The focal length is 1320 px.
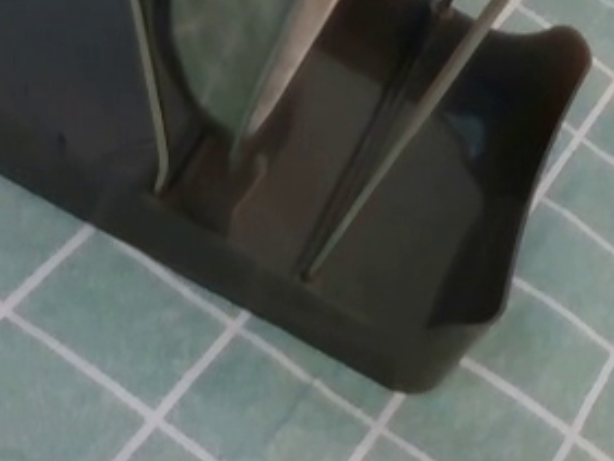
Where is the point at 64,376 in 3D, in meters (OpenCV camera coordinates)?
(-0.061, 0.037, 0.335)

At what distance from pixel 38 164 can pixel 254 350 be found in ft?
0.249

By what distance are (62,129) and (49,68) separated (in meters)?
0.023

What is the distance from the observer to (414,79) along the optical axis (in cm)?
45.0

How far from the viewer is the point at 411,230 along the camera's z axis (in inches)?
16.11

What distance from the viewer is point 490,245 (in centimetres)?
41.6

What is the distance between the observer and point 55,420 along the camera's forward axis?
1.073 feet

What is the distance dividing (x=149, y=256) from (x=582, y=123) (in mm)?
182

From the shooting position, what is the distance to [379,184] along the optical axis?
1.365ft

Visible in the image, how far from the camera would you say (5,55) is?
0.395 meters

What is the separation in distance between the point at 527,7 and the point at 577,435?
185 mm

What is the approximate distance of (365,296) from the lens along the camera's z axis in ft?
1.269

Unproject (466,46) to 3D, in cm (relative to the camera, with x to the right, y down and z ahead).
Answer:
(4.3, -4.9, 36.2)

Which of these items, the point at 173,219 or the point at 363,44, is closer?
the point at 173,219

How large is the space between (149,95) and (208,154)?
24 millimetres

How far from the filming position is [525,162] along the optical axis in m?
0.437

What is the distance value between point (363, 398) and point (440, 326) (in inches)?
1.54

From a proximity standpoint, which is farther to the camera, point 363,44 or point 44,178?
point 363,44

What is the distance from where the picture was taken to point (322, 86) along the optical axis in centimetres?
43.4

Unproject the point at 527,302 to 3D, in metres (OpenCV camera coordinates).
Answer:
(0.069, 0.022, 0.409)
